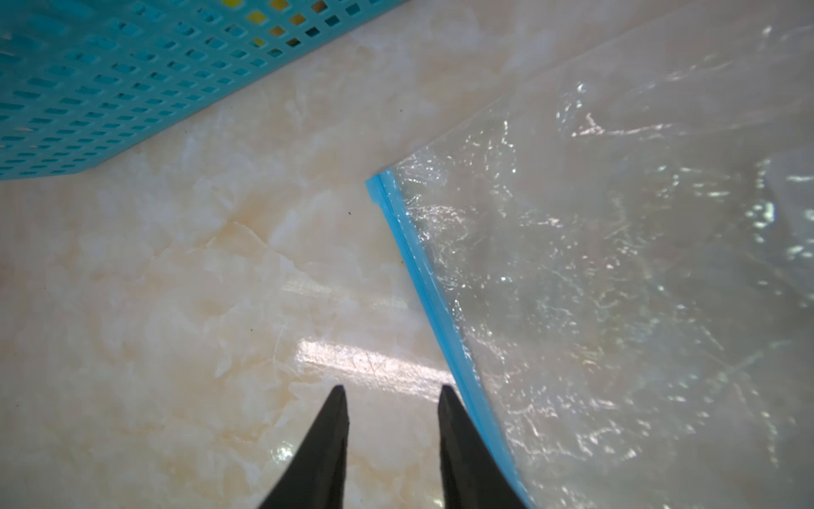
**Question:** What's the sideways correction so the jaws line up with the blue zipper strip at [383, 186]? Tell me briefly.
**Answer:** Estimate: 0.9 centimeters left.

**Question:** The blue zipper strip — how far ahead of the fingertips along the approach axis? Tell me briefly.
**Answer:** Approximately 7.9 centimeters.

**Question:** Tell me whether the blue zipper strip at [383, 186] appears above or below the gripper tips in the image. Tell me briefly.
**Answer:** The blue zipper strip at [383, 186] appears above the gripper tips in the image.

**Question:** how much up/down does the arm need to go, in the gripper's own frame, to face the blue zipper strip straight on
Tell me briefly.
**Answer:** Looks like 4.8 centimeters up.

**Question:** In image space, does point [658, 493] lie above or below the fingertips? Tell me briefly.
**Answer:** Point [658, 493] appears below the fingertips in the image.

